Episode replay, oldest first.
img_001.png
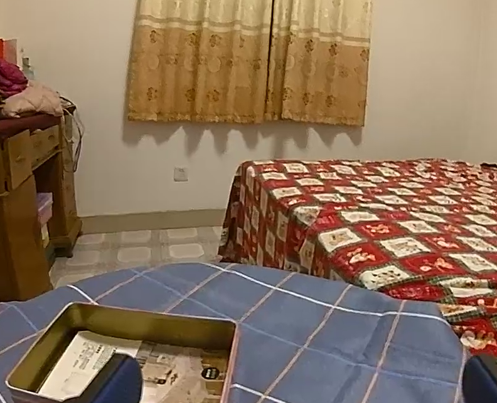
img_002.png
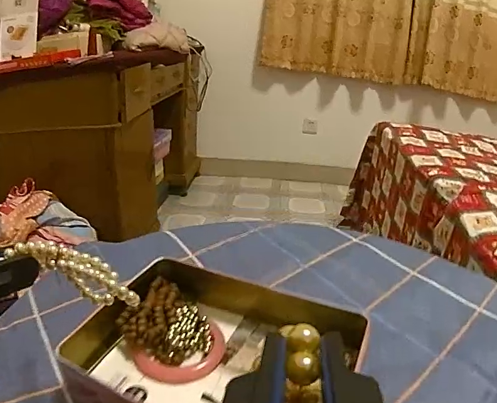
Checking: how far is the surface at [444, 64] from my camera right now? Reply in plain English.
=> Approximately 1.91 metres.
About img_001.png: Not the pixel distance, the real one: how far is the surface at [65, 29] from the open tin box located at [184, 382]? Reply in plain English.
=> Around 2.25 metres, point to point.
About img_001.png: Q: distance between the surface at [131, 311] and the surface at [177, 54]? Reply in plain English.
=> Approximately 1.99 metres.
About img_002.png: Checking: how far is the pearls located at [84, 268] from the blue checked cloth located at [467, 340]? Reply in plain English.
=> Close to 0.33 metres.
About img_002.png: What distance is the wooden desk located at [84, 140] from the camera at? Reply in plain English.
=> Approximately 1.14 metres.
